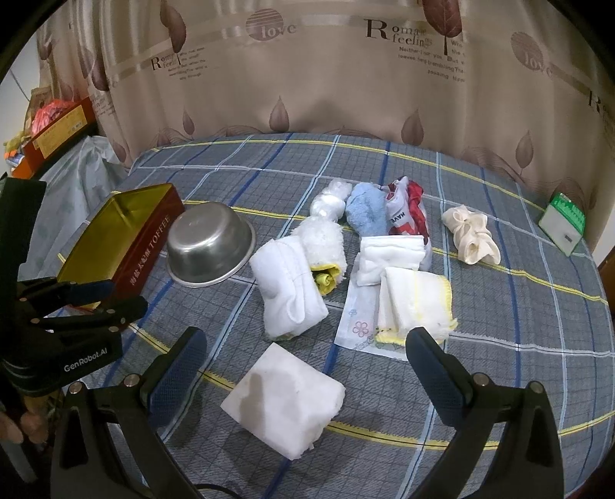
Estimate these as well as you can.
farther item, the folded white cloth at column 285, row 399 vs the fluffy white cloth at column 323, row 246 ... the fluffy white cloth
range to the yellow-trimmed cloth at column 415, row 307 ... 187mm
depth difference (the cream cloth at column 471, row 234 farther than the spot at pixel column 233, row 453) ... 90mm
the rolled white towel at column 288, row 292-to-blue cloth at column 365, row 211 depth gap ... 86mm
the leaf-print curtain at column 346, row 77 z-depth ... 347mm
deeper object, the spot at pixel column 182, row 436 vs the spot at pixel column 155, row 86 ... the spot at pixel column 155, row 86
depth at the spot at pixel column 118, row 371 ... 181mm
